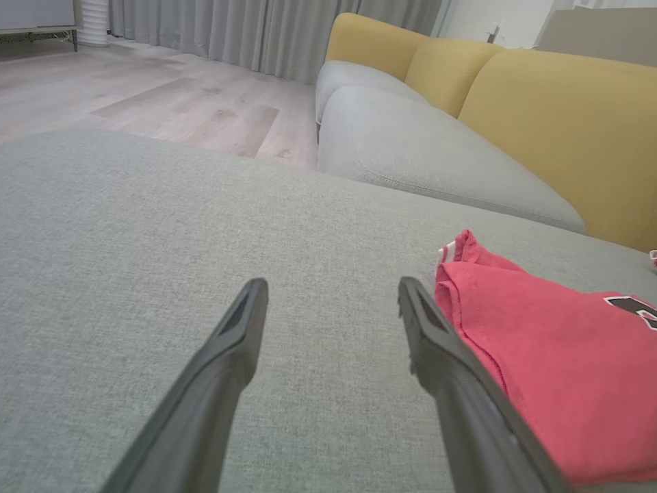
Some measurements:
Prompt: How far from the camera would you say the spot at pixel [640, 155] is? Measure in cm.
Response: Approximately 68.0cm.

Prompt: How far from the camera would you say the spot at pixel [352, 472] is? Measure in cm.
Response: Approximately 15.0cm.

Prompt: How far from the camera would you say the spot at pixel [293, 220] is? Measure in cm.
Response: Approximately 30.6cm.

